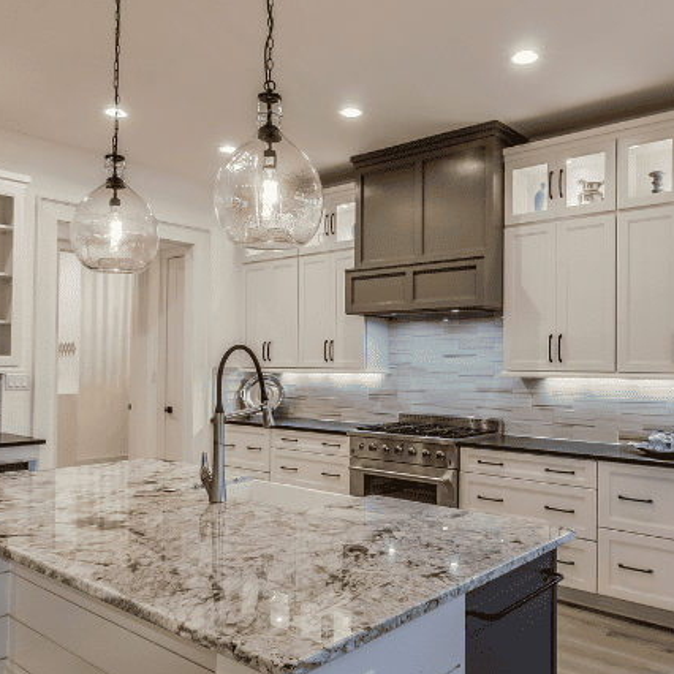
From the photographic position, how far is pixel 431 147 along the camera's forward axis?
4.35 meters

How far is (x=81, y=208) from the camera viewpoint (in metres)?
2.40

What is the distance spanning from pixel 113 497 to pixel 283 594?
1091mm

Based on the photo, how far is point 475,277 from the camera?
4078 mm

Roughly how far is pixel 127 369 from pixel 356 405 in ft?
12.4

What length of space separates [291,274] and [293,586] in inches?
167

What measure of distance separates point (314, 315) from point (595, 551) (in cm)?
274

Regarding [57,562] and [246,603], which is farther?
[57,562]

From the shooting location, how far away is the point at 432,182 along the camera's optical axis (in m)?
4.35

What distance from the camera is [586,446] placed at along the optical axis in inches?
145

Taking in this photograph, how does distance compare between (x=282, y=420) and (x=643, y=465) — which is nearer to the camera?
(x=643, y=465)

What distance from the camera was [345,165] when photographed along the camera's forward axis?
5.15 metres

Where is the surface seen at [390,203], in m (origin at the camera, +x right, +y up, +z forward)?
(0.38, 0.95, 4.57)

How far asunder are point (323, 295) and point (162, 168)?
5.55 ft

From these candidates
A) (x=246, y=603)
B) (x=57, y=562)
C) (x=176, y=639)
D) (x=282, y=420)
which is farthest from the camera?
(x=282, y=420)

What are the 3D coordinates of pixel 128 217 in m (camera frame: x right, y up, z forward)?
(-0.77, 0.44, 2.39)

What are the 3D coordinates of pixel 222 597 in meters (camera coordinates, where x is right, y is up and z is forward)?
(-0.22, -0.49, 1.20)

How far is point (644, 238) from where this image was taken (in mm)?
3544

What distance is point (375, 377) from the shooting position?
516 cm

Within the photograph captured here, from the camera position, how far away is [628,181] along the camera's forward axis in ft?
11.9

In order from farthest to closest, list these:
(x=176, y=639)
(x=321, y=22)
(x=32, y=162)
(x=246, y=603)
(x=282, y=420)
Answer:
(x=282, y=420) → (x=32, y=162) → (x=321, y=22) → (x=176, y=639) → (x=246, y=603)

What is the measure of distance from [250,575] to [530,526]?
87cm
